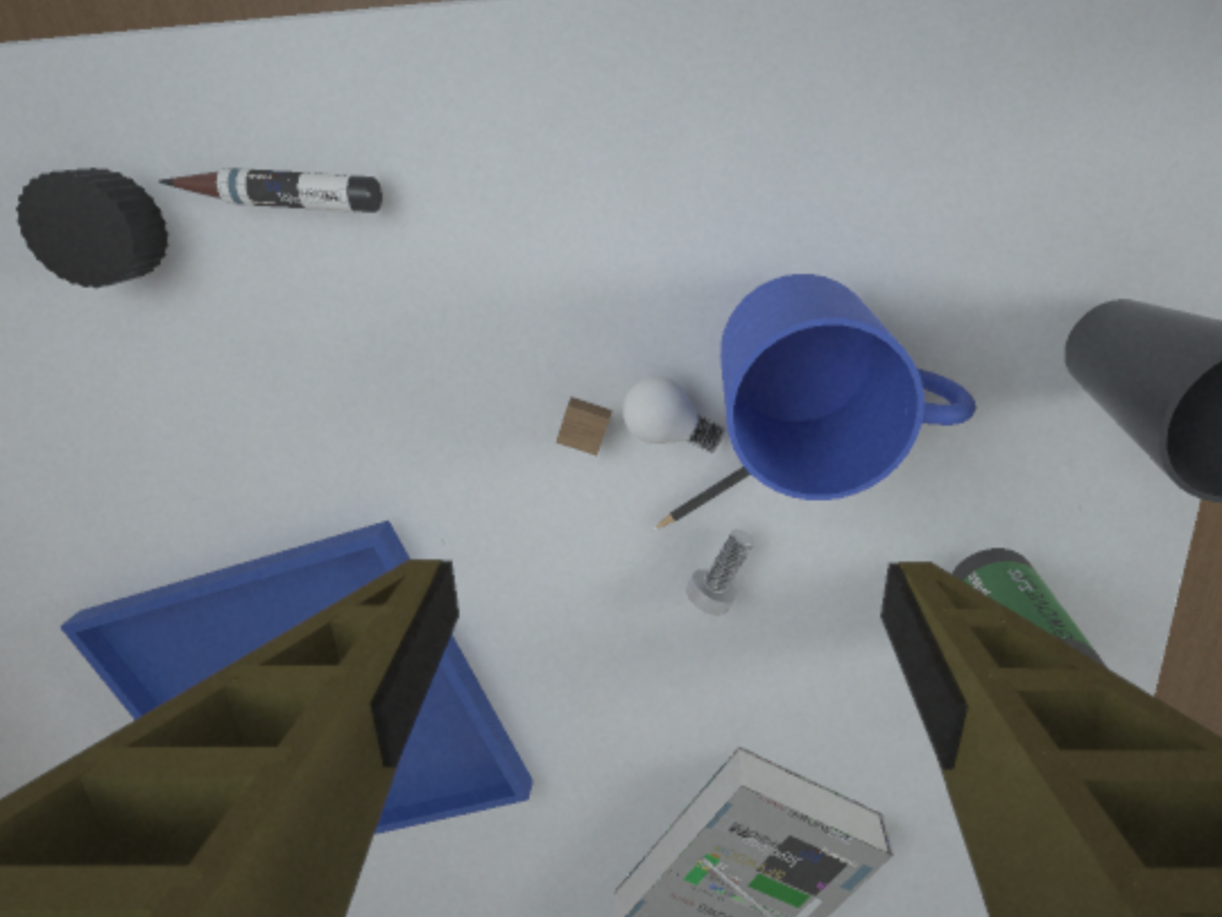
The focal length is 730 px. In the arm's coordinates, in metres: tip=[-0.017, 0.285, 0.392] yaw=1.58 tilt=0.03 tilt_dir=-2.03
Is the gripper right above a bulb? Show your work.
Bulb: pixel (668, 415)
Where the gripper would land: (689, 244)
Error right in the picture ≈ -0.009 m
Error up in the picture ≈ -0.084 m
Picture right, in the arm's axes = (cos(yaw), sin(yaw)) = (cos(1.58), sin(1.58)) = (-0.009, 1.000)
Picture up, in the arm's axes = (-sin(yaw), cos(yaw)) = (-1.000, -0.009)
Move = error right × picture right + error up × picture up = -0.009 × (-0.009, 1.000) + (-0.084) × (-1.000, -0.009) = (0.084, -0.008) m
Goal = tip + move = (-0.017, 0.285) + (0.084, -0.008) = (0.067, 0.277) m
Length of the move = √(0.084² + (-0.008)²) = 0.084 m
Lined up (within 0.02 m)? 0.084 ≥ 0.02, so no
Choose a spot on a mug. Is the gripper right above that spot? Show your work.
Mug: pixel (824, 390)
Where the gripper would land: (689, 244)
Error right in the picture ≈ 0.078 m
Error up in the picture ≈ -0.079 m
Picture right, in the arm's axes = (cos(yaw), sin(yaw)) = (cos(1.58), sin(1.58)) = (-0.009, 1.000)
Picture up, in the arm's axes = (-sin(yaw), cos(yaw)) = (-1.000, -0.009)
Move = error right × picture right + error up × picture up = 0.078 × (-0.009, 1.000) + (-0.079) × (-1.000, -0.009) = (0.078, 0.079) m
Goal = tip + move = (-0.017, 0.285) + (0.078, 0.079) = (0.061, 0.364) m
Length of the move = √(0.078² + 0.079²) = 0.111 m
Lined up (within 0.02 m)? 0.111 ≥ 0.02, so no
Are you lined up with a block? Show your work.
Block: pixel (584, 426)
Where the gripper would land: (689, 244)
Error right in the picture ≈ -0.057 m
Error up in the picture ≈ -0.100 m
Picture right, in the arm's axes = (cos(yaw), sin(yaw)) = (cos(1.58), sin(1.58)) = (-0.009, 1.000)
Picture up, in the arm's axes = (-sin(yaw), cos(yaw)) = (-1.000, -0.009)
Move = error right × picture right + error up × picture up = -0.057 × (-0.009, 1.000) + (-0.100) × (-1.000, -0.009) = (0.101, -0.056) m
Goal = tip + move = (-0.017, 0.285) + (0.101, -0.056) = (0.084, 0.229) m
Length of the move = √(0.101² + (-0.056)²) = 0.115 m
Lined up (within 0.02 m)? 0.115 ≥ 0.02, so no
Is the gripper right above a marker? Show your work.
Marker: pixel (286, 189)
Where the gripper would land: (689, 244)
Error right in the picture ≈ -0.201 m
Error up in the picture ≈ 0.026 m
Picture right, in the arm's axes = (cos(yaw), sin(yaw)) = (cos(1.58), sin(1.58)) = (-0.009, 1.000)
Picture up, in the arm's axes = (-sin(yaw), cos(yaw)) = (-1.000, -0.009)
Move = error right × picture right + error up × picture up = -0.201 × (-0.009, 1.000) + 0.026 × (-1.000, -0.009) = (-0.024, -0.201) m
Goal = tip + move = (-0.017, 0.285) + (-0.024, -0.201) = (-0.041, 0.084) m
Length of the move = √((-0.024)² + (-0.201)²) = 0.202 m
Lined up (within 0.02 m)? 0.202 ≥ 0.02, so no
